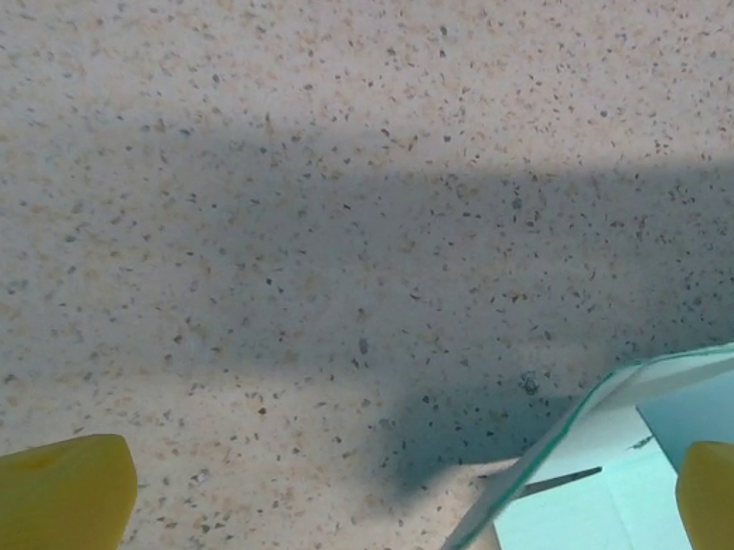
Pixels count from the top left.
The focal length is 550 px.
(1) Camera-to-point 482,331 range, in cm?
Solution: About 20.7 cm.
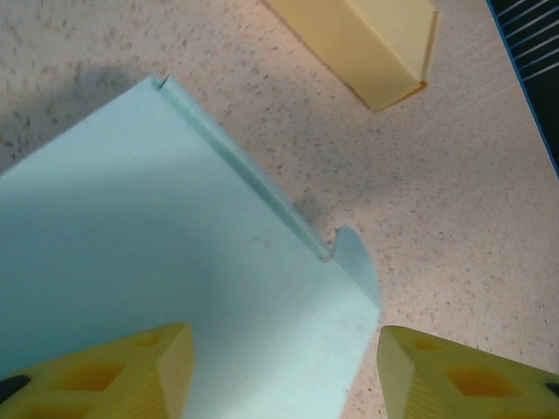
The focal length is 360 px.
(2) Camera-to-point 407,131 range, in cm?
Solution: About 30.3 cm.
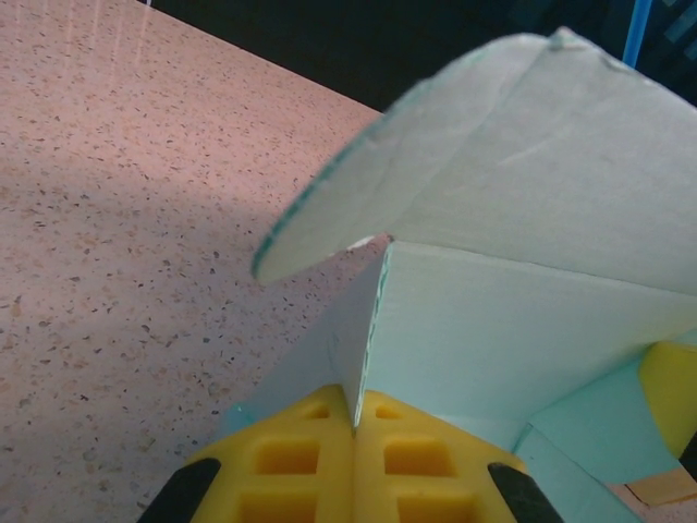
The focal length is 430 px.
(3) Camera-to-point 288,73 range, in cm?
Solution: About 41.8 cm.
